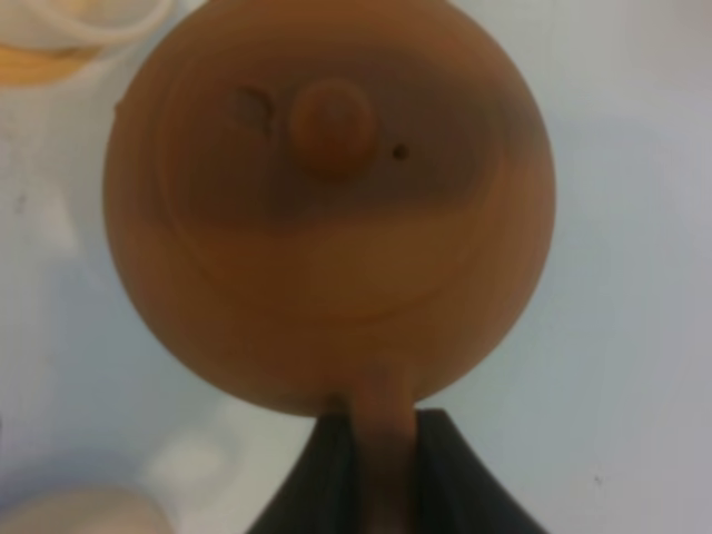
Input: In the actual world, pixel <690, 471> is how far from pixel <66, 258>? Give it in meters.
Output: 0.296 meters
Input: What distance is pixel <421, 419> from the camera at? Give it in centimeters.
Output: 11.0 centimeters
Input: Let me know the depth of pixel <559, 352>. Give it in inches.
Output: 13.0 inches
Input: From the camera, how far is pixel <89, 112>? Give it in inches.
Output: 8.0 inches
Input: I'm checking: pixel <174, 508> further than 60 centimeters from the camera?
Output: no
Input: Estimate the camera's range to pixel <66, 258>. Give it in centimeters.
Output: 20.3 centimeters
